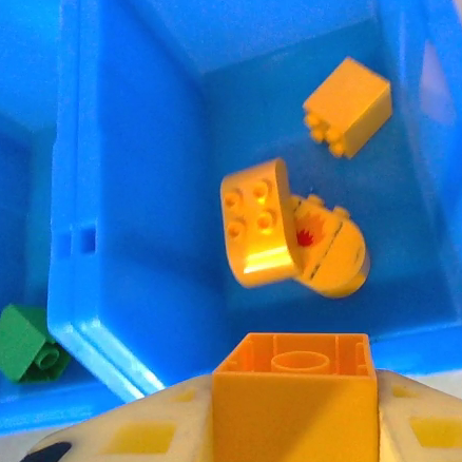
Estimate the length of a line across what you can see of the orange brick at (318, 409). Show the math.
True span ≈ 3.0 cm
Endpoints: (212, 409), (378, 409)
Span in pixels = 378 − 212 = 166 px
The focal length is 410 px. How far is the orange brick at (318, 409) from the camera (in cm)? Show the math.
Distance = focal length × true span / span in pixels = 410 × 3.0 / 166 = 7.4 cm
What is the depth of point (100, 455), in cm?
6.0
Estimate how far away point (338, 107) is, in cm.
22.7
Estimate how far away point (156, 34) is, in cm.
24.1
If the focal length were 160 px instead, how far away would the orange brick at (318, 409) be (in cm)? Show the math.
Distance = focal length × true span / span in pixels = 160 × 3.0 / 166 = 2.9 cm
